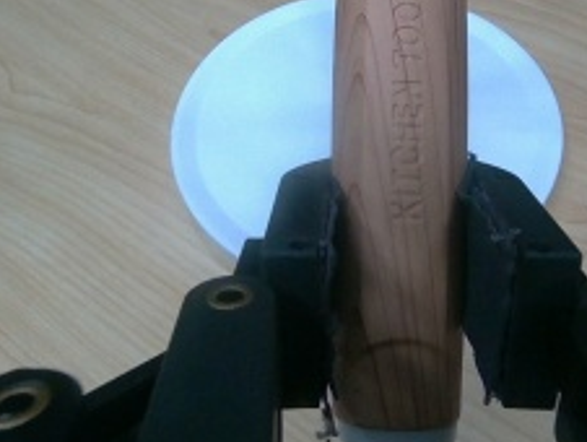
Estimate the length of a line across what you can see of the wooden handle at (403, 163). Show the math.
Actual span ≈ 2.2 cm
Endpoints: (333, 163), (463, 163)
Span in the image = 463 - 333 = 130 px
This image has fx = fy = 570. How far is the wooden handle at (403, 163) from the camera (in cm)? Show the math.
Distance from the camera = focal length × actual span / span in the image = 570 × 2.2 / 130 = 9.6 cm
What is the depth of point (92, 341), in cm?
25.6
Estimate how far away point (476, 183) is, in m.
0.097
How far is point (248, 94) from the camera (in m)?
0.324
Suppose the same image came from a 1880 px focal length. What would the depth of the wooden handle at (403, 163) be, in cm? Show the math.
Distance from the camera = focal length × actual span / span in the image = 1880 × 2.2 / 130 = 31.8 cm
